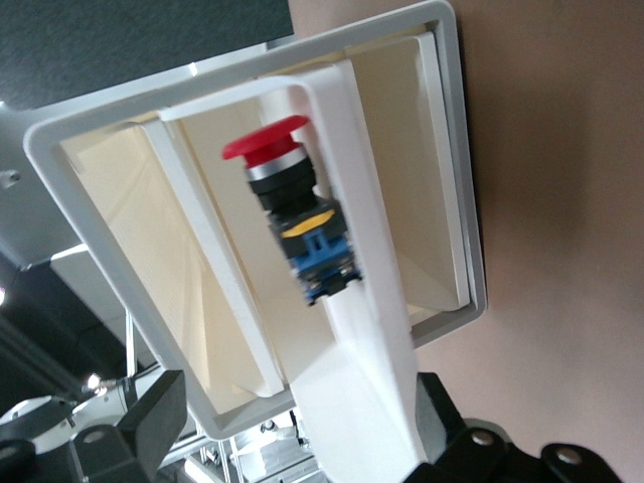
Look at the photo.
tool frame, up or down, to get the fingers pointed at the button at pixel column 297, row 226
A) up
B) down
A) up
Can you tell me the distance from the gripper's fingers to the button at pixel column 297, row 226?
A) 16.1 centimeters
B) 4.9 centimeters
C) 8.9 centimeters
C) 8.9 centimeters
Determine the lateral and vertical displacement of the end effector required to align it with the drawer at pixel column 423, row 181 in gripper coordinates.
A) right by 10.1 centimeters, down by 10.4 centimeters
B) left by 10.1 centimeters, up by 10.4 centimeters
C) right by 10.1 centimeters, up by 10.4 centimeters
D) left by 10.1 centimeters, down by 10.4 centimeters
C) right by 10.1 centimeters, up by 10.4 centimeters
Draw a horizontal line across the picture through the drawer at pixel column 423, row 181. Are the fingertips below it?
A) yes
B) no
A) yes
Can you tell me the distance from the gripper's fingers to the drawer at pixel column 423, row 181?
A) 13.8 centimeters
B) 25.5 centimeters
B) 25.5 centimeters
